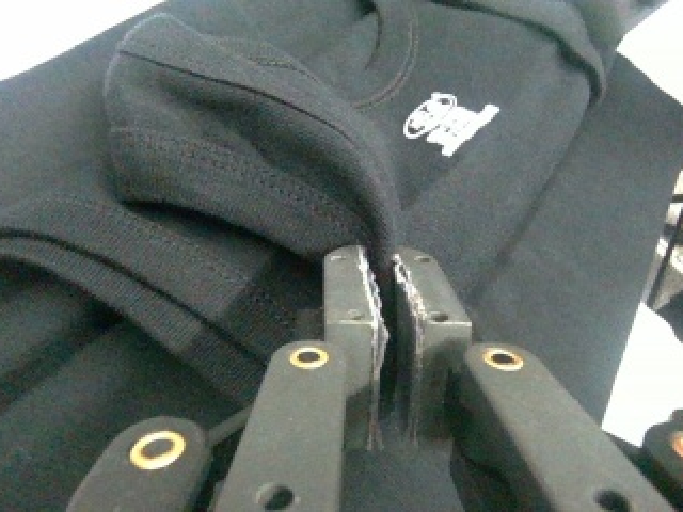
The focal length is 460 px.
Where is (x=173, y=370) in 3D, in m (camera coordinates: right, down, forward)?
(-0.037, 0.025, 0.101)

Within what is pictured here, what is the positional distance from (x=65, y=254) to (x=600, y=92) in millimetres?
233

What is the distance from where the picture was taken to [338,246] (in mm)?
115

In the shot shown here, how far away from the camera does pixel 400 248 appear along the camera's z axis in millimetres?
115

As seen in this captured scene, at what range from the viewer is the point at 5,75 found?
0.457 ft

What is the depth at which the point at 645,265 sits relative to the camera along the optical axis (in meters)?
0.20

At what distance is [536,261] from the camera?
0.600ft

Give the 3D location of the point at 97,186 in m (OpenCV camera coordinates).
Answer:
(-0.063, -0.018, 0.117)

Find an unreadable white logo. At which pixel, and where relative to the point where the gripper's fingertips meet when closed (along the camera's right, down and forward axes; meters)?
(453,120), offset (0.033, -0.058, 0.058)

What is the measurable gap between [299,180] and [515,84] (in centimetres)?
11.9

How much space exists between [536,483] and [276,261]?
0.09 metres

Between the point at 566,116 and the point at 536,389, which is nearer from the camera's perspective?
the point at 536,389

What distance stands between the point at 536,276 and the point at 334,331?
0.419ft

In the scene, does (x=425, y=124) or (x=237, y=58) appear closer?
(x=237, y=58)

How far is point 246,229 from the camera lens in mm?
124

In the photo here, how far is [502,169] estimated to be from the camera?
0.17 m

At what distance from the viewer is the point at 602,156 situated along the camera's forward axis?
0.743ft
